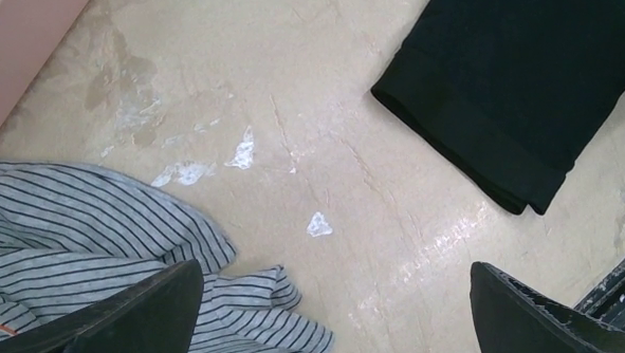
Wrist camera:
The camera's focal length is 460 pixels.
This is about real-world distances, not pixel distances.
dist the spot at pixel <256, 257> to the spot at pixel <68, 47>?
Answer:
18 cm.
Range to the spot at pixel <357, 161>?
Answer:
33 cm.
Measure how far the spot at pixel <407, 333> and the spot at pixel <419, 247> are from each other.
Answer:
6 cm.
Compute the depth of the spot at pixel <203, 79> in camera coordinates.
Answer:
31 cm.
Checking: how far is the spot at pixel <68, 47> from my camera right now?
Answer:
30 cm.
